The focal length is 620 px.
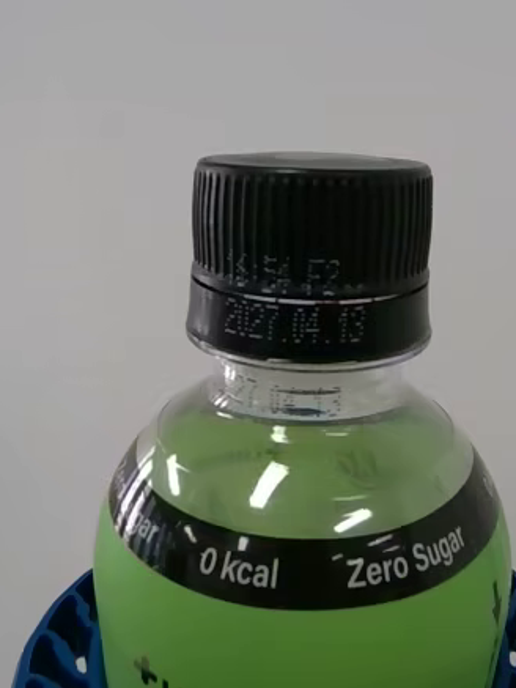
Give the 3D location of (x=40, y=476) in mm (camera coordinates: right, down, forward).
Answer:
(-140, 85, 405)

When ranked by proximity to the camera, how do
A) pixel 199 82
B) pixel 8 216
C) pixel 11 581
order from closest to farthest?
pixel 199 82 → pixel 8 216 → pixel 11 581

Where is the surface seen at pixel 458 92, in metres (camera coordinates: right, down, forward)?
(0.083, -0.104, 0.250)

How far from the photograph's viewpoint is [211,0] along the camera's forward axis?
29.0cm

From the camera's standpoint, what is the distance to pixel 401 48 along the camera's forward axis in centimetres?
25.6

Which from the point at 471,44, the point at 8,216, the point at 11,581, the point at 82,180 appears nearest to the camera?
the point at 471,44

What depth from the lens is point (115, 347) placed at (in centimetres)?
35.5

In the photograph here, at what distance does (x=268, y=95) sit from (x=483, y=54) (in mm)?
94

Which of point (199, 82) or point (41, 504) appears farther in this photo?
point (41, 504)

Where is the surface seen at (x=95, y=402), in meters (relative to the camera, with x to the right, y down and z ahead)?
(-0.095, 0.034, 0.367)

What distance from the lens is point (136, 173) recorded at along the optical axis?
12.87 inches

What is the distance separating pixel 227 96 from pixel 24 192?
0.151 meters

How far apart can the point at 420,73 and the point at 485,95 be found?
0.094ft

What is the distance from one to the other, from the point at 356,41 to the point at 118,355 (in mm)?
203

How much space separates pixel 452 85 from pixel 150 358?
0.667 feet

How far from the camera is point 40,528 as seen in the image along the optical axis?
411 mm

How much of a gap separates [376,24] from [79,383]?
0.250 meters

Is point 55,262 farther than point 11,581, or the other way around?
point 11,581

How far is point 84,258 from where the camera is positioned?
0.357 metres

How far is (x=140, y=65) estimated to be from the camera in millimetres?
316

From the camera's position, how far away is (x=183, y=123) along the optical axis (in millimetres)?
307

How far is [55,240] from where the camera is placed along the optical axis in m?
0.366
